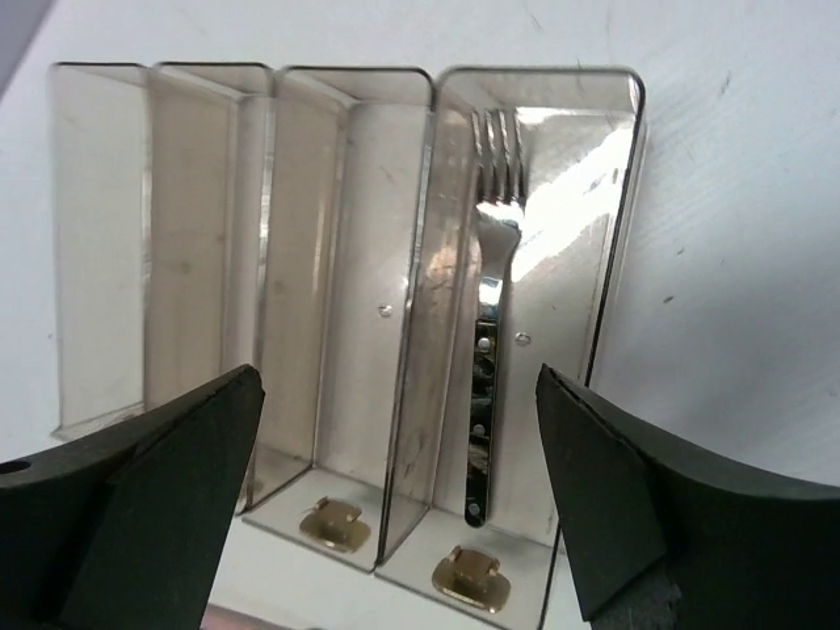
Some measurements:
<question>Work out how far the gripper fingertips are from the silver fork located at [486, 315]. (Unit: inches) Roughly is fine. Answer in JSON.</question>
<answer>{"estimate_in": 5}</answer>
